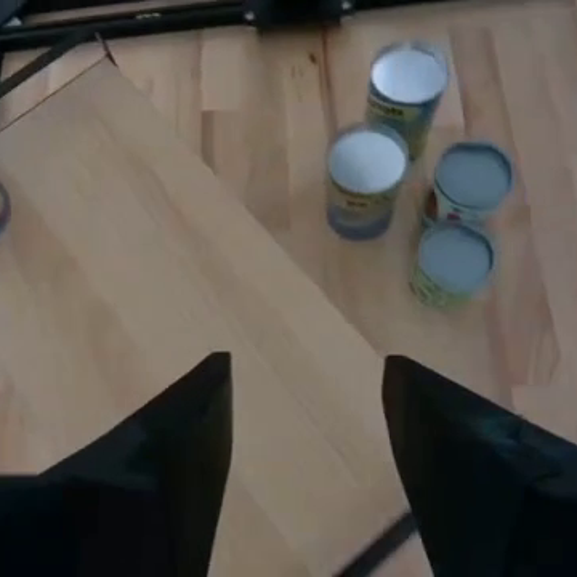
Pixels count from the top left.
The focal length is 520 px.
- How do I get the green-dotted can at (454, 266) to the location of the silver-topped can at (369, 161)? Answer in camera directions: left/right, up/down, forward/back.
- 7.4 cm left / 8.6 cm up / 1.2 cm back
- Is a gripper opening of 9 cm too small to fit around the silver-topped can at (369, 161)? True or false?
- False
